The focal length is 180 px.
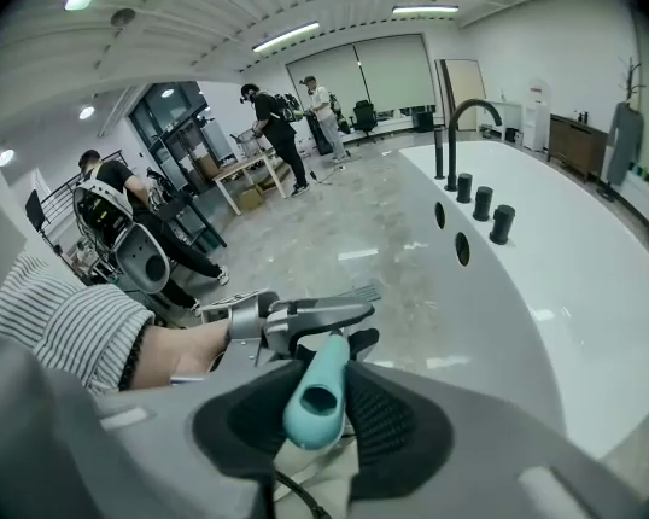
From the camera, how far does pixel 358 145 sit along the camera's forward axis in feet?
13.265

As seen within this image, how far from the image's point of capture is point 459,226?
488 millimetres

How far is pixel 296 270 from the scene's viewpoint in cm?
138.7

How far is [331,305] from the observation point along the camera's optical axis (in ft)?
0.596

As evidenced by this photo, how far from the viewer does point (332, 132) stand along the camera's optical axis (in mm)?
3057

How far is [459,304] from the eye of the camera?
21.51 inches

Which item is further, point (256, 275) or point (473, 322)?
point (256, 275)

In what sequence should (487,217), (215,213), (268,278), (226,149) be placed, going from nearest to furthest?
(487,217) → (268,278) → (215,213) → (226,149)

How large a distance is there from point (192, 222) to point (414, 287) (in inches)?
109.87

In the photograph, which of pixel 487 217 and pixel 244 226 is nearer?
pixel 487 217

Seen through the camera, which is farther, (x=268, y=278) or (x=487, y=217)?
(x=268, y=278)

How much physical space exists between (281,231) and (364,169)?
165.5 cm

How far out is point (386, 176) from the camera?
218.0 centimetres

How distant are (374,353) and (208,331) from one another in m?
0.800

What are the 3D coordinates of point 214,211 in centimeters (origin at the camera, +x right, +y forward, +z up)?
(-224.0, 334.2, 99.3)

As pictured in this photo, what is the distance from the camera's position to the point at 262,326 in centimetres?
16.6

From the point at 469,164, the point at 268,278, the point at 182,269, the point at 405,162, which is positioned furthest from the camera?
the point at 182,269

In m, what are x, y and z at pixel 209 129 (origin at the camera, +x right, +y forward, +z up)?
(-3.519, 4.436, 4.044)

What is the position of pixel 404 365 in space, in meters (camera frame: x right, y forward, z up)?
(0.353, 0.685, -0.460)

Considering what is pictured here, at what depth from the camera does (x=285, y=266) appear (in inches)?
58.32

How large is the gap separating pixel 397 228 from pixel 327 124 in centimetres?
280.6

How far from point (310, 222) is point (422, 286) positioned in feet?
4.206

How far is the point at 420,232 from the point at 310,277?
77.3 centimetres
